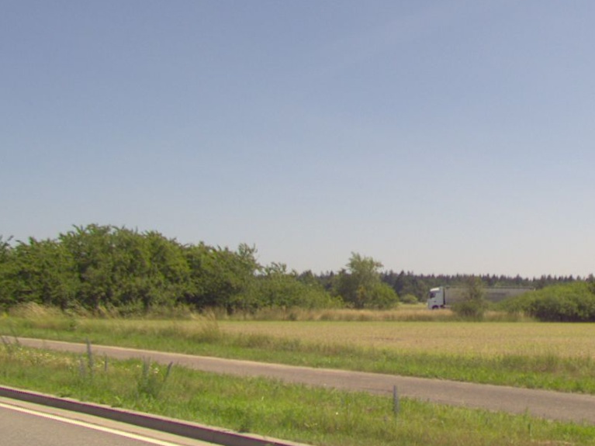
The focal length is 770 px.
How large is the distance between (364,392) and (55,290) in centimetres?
6202

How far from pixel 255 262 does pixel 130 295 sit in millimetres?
12265

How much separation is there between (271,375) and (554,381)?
17.6 ft

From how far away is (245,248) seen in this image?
3071 inches

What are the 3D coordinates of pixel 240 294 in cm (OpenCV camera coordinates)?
(-519, 664, 7472)

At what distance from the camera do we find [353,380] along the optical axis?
1388 centimetres

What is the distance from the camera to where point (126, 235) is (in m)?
78.9

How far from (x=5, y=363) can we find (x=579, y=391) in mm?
11795

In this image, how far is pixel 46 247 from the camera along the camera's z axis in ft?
239

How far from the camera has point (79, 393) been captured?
11.5m

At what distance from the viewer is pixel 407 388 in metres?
12.4

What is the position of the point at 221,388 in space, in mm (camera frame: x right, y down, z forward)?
(-1144, 2477, 11940)

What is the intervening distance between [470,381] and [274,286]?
204ft

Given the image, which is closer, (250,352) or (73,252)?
(250,352)

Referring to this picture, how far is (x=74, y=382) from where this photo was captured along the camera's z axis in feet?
43.2

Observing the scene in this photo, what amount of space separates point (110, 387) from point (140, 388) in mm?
1292

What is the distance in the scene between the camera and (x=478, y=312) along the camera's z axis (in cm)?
7665

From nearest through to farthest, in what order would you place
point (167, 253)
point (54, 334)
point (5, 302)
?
1. point (54, 334)
2. point (5, 302)
3. point (167, 253)

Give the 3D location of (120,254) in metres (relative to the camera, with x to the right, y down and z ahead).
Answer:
(-15.65, 2.91, 72.30)

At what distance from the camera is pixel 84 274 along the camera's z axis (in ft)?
239

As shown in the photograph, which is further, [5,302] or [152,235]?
[152,235]

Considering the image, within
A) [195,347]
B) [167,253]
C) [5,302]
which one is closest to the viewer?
[195,347]

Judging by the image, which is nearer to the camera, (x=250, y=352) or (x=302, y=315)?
(x=250, y=352)
